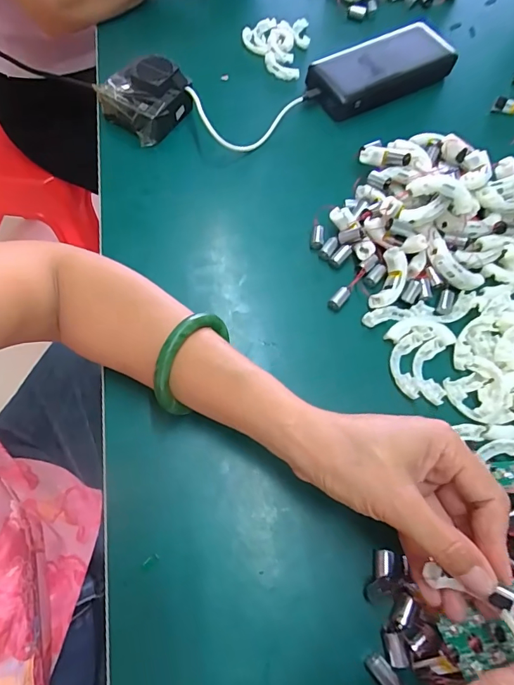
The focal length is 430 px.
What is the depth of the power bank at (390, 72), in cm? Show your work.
Edges: (317, 99), (453, 47)
Real size ≈ 16.1 cm
Size in the image = √((453 - 317)² + (99 - 47)²) = 146 px
Distance from the camera = focal length × real size / size in the image = 430 × 16.1 / 146 = 47.4 cm
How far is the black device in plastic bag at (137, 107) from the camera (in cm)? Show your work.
Edges: (107, 120), (180, 69)
Real size ≈ 9.5 cm
Size in the image = √((180 - 107)² + (120 - 69)²) = 89 px
Distance from the camera = focal length × real size / size in the image = 430 × 9.5 / 89 = 45.9 cm
